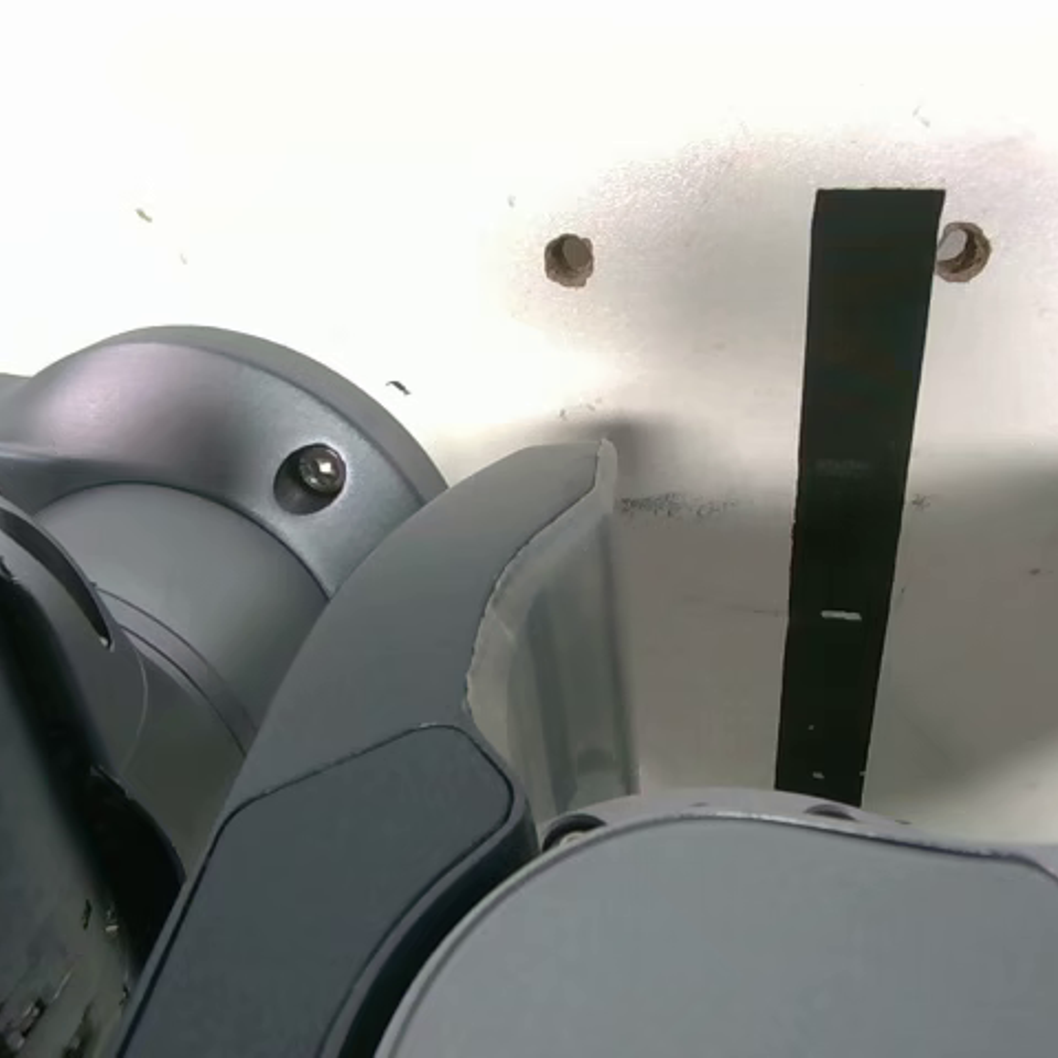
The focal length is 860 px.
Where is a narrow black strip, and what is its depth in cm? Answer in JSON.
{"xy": [873, 236], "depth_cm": 14.0}
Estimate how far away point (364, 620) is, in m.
0.088
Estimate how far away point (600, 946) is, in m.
0.054
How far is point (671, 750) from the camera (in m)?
0.198
